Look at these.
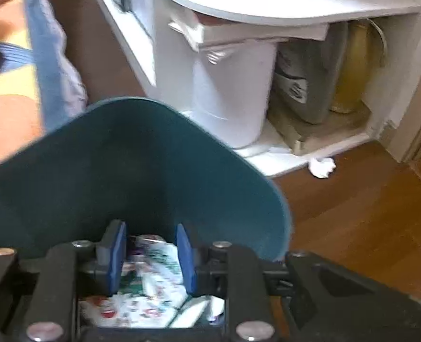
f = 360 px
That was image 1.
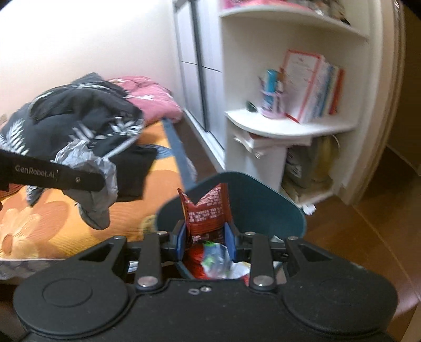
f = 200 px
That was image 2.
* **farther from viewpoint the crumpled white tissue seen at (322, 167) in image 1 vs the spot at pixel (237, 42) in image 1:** the crumpled white tissue seen at (322, 167) in image 1
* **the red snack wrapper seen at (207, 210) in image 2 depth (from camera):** 0.144 metres
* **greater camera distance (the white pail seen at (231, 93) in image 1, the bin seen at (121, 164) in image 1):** the white pail
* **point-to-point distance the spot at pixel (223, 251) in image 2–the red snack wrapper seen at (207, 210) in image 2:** 0.310 metres
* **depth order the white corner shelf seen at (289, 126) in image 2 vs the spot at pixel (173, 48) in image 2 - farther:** the spot at pixel (173, 48) in image 2
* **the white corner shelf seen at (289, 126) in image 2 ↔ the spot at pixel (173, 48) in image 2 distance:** 1.339 metres
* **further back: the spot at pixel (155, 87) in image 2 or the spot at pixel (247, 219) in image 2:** the spot at pixel (155, 87) in image 2
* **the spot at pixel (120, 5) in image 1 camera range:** 1.124 metres
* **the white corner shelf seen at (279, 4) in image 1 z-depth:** 0.551 metres
